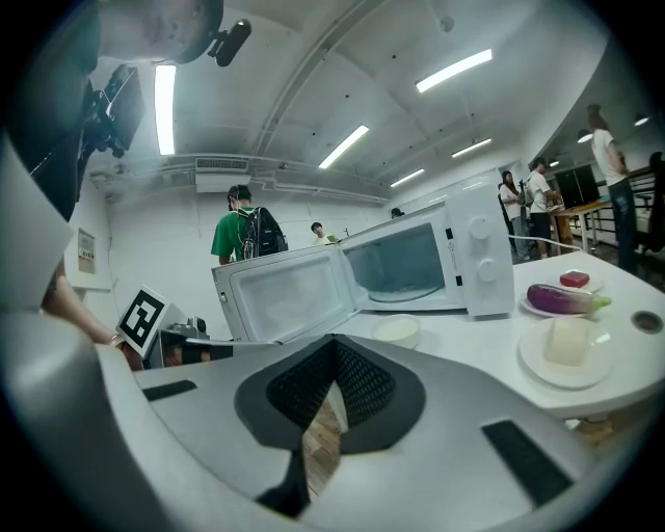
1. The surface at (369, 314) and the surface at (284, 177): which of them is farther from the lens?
the surface at (284, 177)
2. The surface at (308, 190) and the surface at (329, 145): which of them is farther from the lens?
the surface at (308, 190)
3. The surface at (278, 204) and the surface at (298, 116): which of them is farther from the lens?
the surface at (278, 204)
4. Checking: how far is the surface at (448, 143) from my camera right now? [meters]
Around 3.54 m.
